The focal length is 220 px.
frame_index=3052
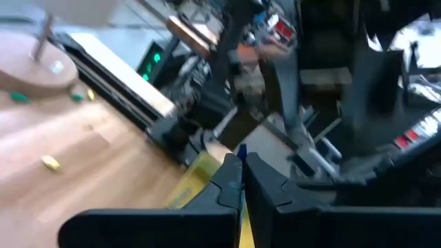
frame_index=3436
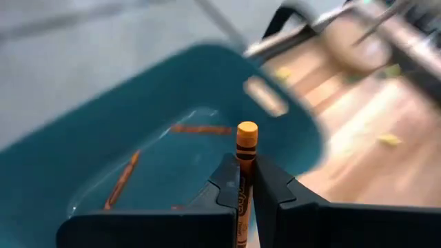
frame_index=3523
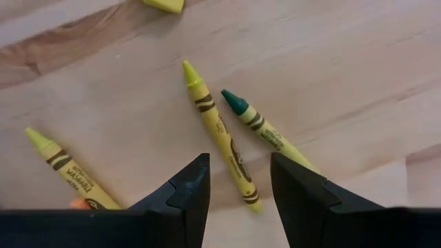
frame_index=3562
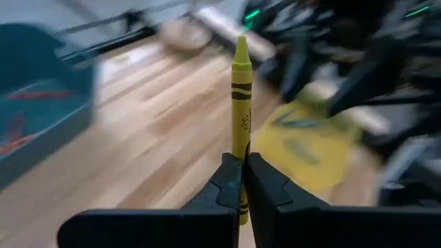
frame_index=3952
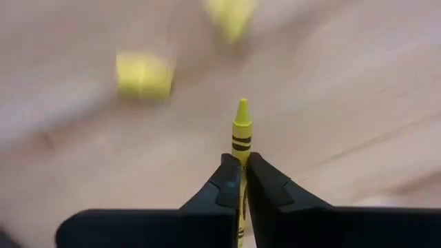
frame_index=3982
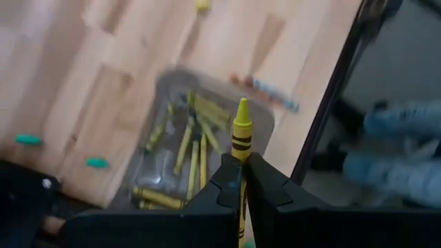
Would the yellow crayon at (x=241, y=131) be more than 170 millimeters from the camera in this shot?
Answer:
no
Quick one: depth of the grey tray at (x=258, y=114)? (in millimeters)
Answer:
around 339 millimeters
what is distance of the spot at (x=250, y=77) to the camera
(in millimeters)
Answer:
around 335 millimeters
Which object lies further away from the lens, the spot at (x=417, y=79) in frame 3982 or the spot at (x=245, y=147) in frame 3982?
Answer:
the spot at (x=417, y=79) in frame 3982
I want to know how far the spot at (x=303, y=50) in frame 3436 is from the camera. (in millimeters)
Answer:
around 475 millimeters
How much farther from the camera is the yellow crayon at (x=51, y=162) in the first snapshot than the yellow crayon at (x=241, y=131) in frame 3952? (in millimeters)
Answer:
235 millimeters
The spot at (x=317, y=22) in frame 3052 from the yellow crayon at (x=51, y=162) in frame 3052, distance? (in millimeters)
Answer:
around 394 millimeters
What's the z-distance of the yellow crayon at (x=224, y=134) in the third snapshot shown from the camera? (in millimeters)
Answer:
around 114 millimeters
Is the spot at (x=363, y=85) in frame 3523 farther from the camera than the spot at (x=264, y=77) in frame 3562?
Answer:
no
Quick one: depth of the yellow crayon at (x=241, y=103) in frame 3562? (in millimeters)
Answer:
around 91 millimeters
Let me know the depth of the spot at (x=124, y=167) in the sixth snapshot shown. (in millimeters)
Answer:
around 309 millimeters
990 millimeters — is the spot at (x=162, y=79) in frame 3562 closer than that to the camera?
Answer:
yes
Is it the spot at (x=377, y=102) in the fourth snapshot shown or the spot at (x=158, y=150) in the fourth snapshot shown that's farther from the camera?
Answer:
the spot at (x=377, y=102) in the fourth snapshot shown
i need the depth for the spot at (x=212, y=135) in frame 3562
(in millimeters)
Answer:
around 499 millimeters
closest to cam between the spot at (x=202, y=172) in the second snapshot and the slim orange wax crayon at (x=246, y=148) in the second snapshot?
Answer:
the slim orange wax crayon at (x=246, y=148) in the second snapshot
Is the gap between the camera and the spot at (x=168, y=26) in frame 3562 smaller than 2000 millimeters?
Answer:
yes
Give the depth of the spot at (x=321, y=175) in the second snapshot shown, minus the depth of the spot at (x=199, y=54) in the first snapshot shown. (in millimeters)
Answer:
-1156 millimeters
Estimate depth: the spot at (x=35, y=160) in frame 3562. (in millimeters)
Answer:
around 344 millimeters
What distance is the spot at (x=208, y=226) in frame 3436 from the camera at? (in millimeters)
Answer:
around 36 millimeters
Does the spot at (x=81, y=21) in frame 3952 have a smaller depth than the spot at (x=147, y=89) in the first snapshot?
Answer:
yes
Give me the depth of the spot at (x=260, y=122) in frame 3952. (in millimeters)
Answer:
around 118 millimeters
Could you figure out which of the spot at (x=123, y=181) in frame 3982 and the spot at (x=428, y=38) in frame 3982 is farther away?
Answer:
the spot at (x=428, y=38) in frame 3982
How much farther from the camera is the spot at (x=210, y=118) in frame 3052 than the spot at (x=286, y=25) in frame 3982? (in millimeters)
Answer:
120 millimeters
